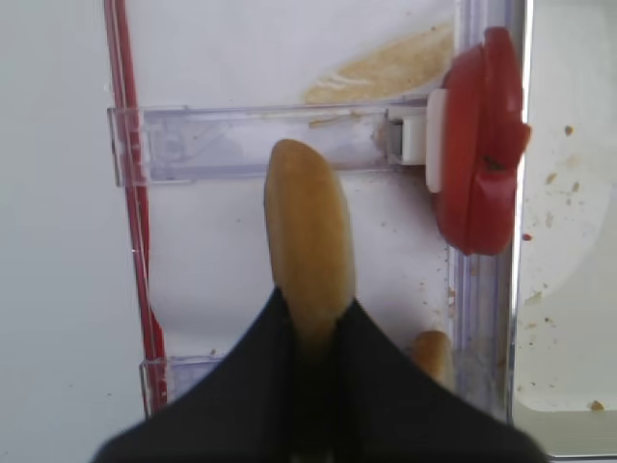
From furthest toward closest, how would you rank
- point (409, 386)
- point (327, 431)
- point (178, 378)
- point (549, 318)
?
point (178, 378) > point (549, 318) > point (327, 431) > point (409, 386)

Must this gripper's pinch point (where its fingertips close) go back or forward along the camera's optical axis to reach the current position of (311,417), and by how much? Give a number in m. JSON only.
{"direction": "back", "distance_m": 0.020}

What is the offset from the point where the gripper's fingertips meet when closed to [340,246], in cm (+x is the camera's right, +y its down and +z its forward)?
(0.6, -2.0, -1.9)

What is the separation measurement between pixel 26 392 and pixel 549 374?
0.951 ft

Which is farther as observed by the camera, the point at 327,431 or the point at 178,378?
the point at 178,378

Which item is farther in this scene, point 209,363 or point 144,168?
point 209,363

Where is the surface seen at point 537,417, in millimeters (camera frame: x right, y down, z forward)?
(121, 111, 254)

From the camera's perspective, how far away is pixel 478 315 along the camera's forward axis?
0.249m

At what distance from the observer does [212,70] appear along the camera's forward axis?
22.9 cm

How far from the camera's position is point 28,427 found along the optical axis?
10.93 inches

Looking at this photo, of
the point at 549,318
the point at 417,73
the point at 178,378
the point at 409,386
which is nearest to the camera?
the point at 409,386

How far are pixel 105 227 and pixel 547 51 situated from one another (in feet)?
0.762

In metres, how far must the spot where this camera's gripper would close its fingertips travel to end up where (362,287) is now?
0.131

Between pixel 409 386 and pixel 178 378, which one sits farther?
pixel 178 378

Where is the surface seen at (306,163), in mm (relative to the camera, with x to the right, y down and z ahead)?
(-1, -11, 110)

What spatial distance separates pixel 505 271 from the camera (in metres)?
0.240

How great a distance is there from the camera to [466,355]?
0.254m

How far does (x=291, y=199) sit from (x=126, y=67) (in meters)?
0.165

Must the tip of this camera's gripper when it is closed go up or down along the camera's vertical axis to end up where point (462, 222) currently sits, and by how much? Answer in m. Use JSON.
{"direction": "up", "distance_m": 0.023}

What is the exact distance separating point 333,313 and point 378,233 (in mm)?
146

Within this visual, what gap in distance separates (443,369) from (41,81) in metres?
0.231

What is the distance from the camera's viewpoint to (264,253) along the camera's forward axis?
0.247 metres

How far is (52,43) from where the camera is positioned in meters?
0.230

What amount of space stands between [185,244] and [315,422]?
16.4 centimetres

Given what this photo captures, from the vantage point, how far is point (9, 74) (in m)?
0.235

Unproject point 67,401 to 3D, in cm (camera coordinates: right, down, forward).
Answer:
(-13.9, 11.0, 27.2)

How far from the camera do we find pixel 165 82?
0.231 metres
